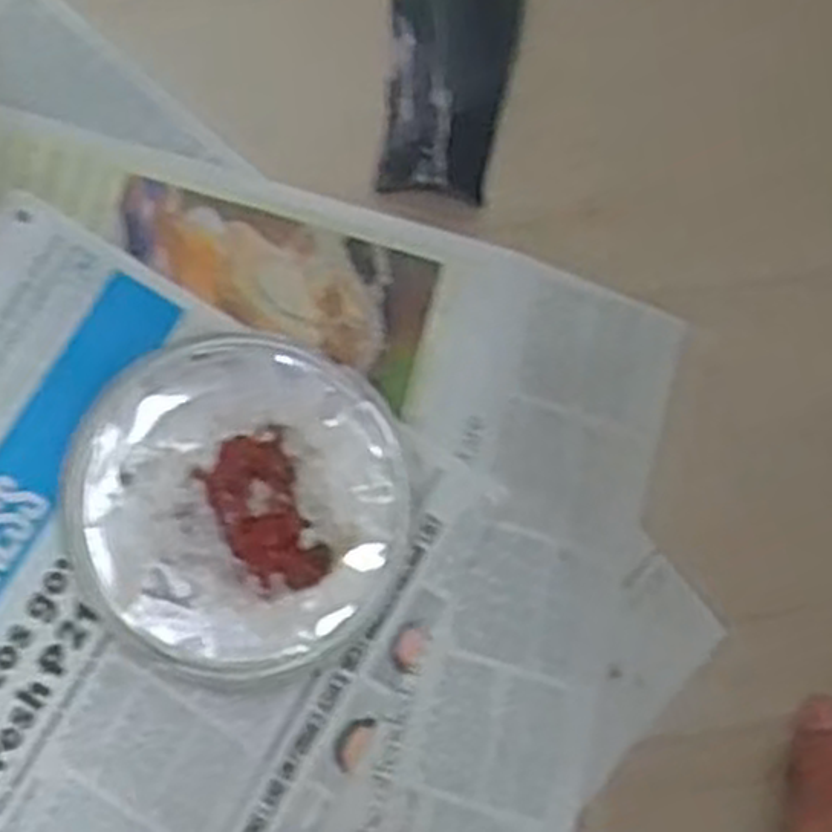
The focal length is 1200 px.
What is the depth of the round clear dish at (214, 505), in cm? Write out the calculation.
Endpoints: (60, 505), (412, 505)
Actual size ~ 15.5 cm
Size in the image = 412 - 60 = 352 px
Distance from the camera = focal length * actual size / size in the image = 1200 * 15.5 / 352 = 52.8 cm
